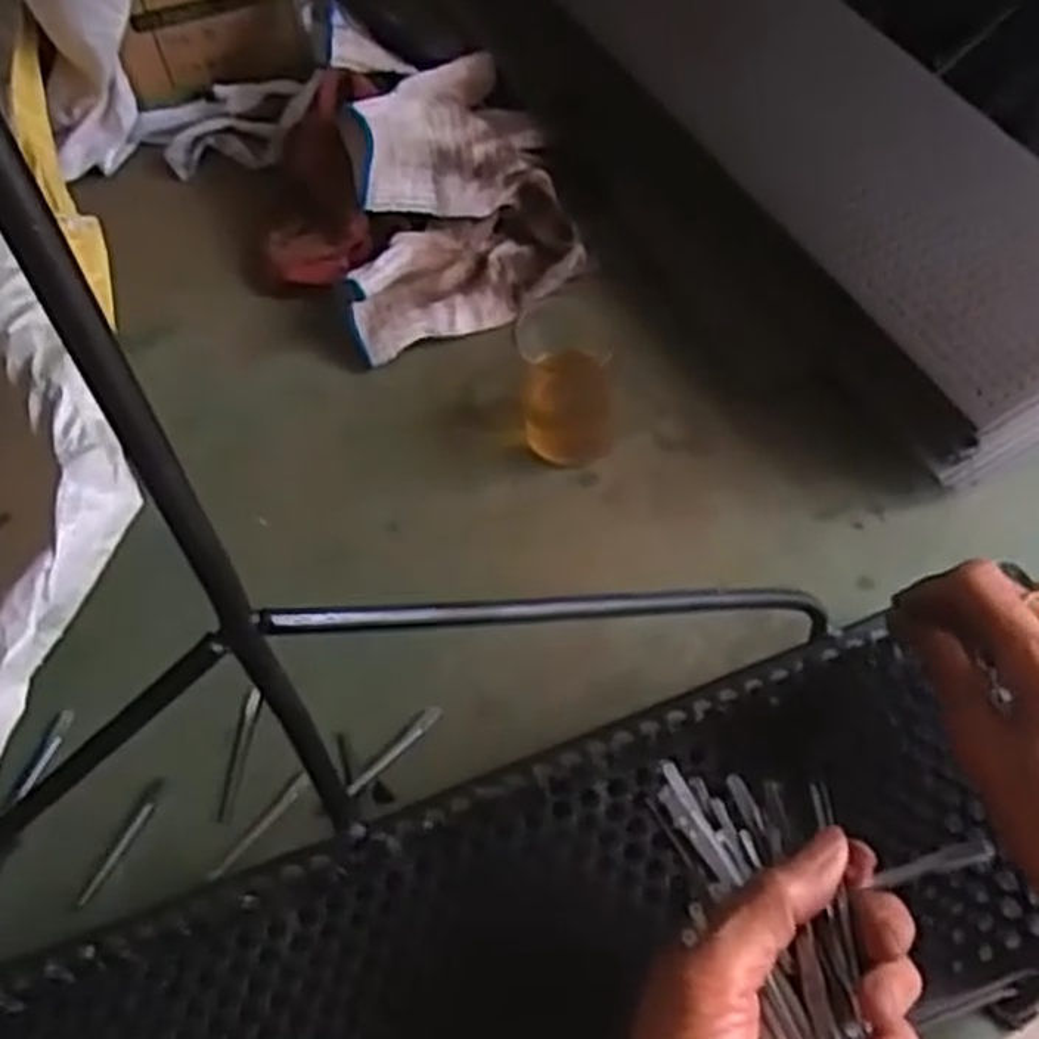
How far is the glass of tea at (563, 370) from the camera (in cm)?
61.4
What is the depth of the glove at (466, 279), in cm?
68.7
